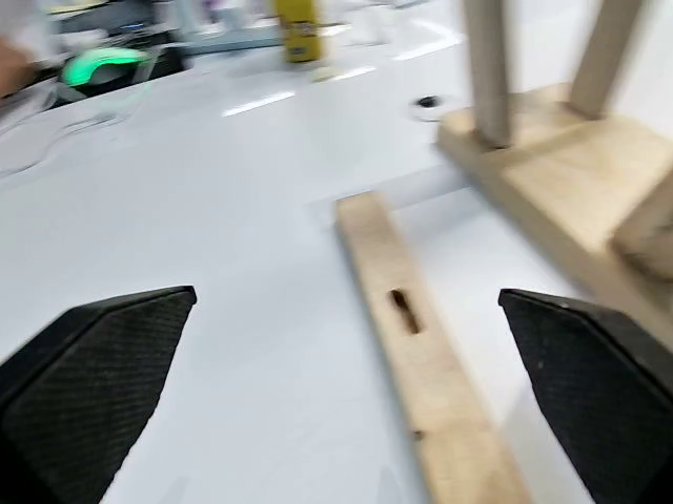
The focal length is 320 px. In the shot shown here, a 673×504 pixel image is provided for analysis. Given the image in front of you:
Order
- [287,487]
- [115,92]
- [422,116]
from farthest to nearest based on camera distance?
[115,92] → [422,116] → [287,487]

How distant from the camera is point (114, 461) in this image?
64mm

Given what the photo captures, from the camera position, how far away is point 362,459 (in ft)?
0.436

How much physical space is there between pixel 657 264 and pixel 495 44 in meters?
0.148

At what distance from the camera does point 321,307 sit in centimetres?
18.0

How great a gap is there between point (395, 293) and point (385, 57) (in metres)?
0.352

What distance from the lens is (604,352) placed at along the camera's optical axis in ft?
0.192

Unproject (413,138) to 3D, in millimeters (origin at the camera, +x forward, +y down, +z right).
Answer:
(277, -118, 61)

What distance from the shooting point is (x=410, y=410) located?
13.5 centimetres

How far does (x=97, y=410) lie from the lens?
0.060 metres

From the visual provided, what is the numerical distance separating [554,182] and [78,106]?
516 mm

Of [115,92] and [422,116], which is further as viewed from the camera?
[115,92]

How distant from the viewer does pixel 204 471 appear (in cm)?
13.7

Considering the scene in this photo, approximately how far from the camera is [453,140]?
249 mm

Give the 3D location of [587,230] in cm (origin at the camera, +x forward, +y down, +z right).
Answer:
(17.8, -2.4, 13.6)

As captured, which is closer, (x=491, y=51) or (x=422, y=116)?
(x=491, y=51)

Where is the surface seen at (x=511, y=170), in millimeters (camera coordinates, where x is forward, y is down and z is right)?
(213, -69, 112)

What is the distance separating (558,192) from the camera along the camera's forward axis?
7.73 inches

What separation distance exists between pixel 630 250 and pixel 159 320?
0.215 metres

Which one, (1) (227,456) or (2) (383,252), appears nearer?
(1) (227,456)

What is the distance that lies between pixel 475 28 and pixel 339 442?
233mm

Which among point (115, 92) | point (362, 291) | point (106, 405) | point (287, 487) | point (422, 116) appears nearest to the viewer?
point (106, 405)
